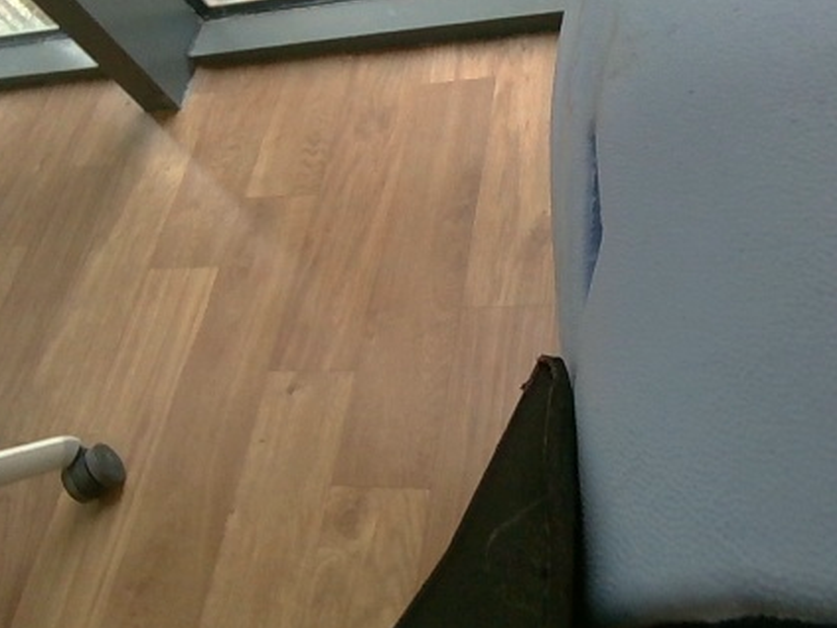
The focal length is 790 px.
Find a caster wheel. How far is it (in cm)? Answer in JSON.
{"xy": [99, 472], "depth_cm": 80.4}
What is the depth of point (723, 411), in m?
0.07
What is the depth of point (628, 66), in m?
0.08
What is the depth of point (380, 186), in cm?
95.6
